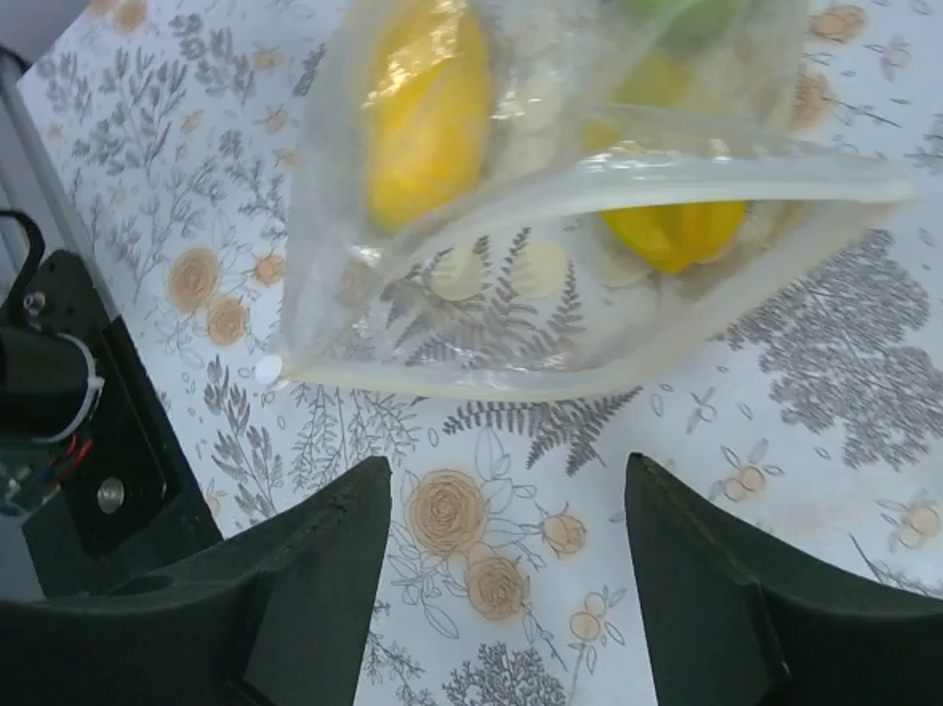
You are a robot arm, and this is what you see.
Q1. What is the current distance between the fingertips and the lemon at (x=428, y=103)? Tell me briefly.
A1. Distance from the fingertips to the lemon at (x=428, y=103): 200 millimeters.

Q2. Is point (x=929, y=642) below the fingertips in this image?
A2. Yes.

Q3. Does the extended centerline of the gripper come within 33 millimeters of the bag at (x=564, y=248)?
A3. no

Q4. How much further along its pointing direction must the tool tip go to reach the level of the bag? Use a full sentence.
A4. Only counting the approach direction, the bag is forward of the fingertip plane by 160 millimeters.

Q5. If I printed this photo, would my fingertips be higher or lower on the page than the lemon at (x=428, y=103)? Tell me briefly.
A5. In the photo, the fingertips appear lower than the lemon at (x=428, y=103).

